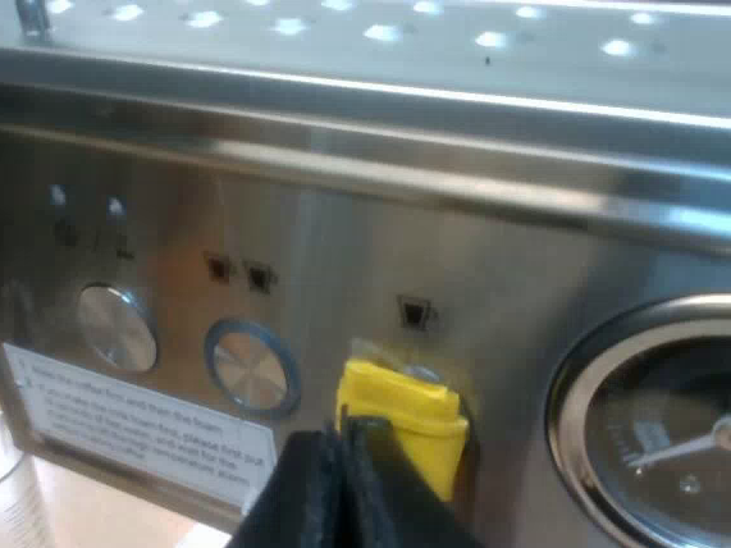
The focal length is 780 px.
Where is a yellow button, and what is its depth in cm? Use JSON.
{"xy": [403, 410], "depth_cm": 11.9}
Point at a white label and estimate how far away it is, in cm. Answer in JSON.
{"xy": [142, 429], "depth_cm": 16.2}
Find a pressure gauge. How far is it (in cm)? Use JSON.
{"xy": [667, 448], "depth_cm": 10.9}
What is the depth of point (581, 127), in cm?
9.3
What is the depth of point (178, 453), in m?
0.160
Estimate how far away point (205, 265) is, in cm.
12.9
